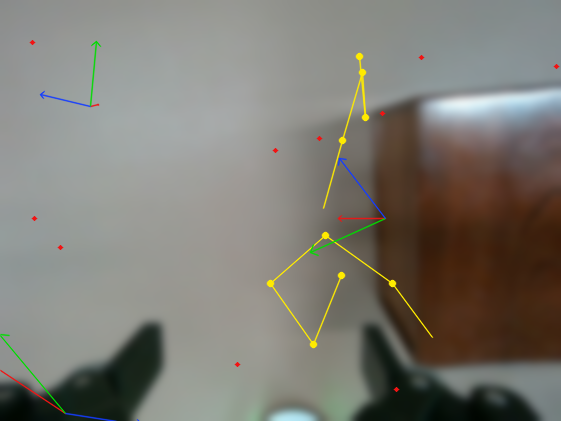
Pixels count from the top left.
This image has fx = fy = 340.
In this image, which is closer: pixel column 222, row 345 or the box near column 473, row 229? box near column 473, row 229
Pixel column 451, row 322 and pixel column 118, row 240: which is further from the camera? pixel column 118, row 240
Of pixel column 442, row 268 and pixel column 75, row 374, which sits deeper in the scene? pixel column 442, row 268
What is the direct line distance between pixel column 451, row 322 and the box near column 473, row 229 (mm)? 122
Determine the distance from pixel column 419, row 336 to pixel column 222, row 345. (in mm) 400
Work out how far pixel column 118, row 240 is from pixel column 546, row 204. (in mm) 666
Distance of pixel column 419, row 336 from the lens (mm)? 432
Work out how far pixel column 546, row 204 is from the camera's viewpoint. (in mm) 391
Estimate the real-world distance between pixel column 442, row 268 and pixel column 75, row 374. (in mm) 394
